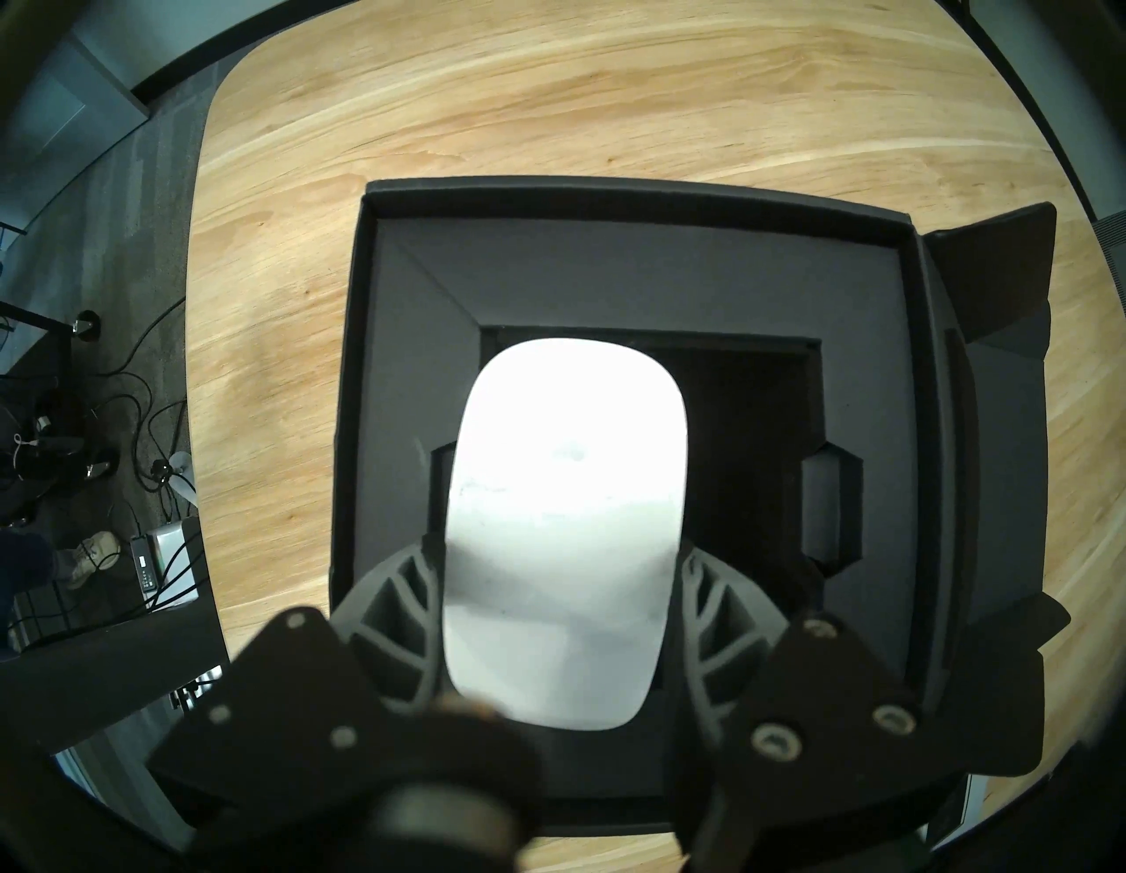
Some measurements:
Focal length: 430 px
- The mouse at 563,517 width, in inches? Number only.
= 2.2
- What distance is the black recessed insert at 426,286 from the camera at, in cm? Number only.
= 14.7
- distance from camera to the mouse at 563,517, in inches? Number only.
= 3.9
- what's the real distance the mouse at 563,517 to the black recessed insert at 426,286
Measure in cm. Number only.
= 9.7
